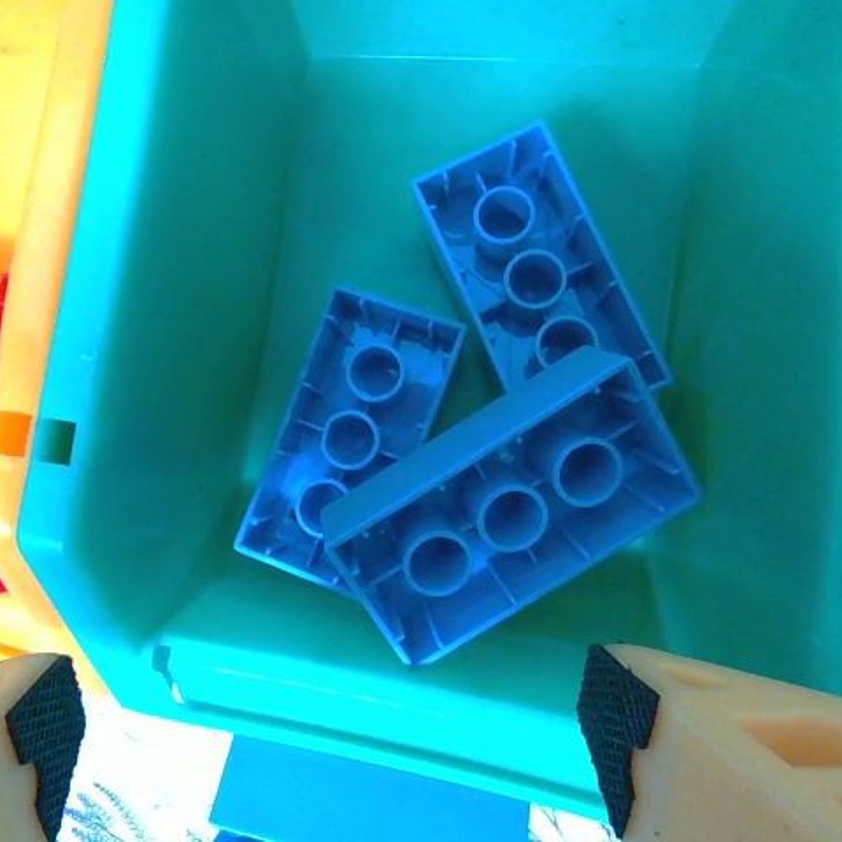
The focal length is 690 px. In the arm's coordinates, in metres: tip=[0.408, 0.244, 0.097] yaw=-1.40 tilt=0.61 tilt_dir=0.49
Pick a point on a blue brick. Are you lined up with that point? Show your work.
Blue brick: pixel (556, 474)
Where the gripper would land if lowered straight down: (372, 635)
Error right in the image ≈ 0.034 m
Error up in the image ≈ 0.029 m
Image right, in the arm's axes = (cos(yaw), sin(yaw)) = (cos(-1.40), sin(-1.40)) = (0.170, -0.985)
Image up, in the arm's axes = (-sin(yaw), cos(yaw)) = (0.985, 0.170)
Move = error right * image right + error up * image up = 0.034 * (0.170, -0.985) + 0.029 * (0.985, 0.170) = (0.034, -0.029) m
New position = tip + move = (0.408, 0.244) + (0.034, -0.029) = (0.442, 0.215) m
Length of the move = sqrt(0.034^2 + (-0.029)^2) = 0.045 m
Lined up (within 0.02 m)? 0.045 >= 0.02, so no
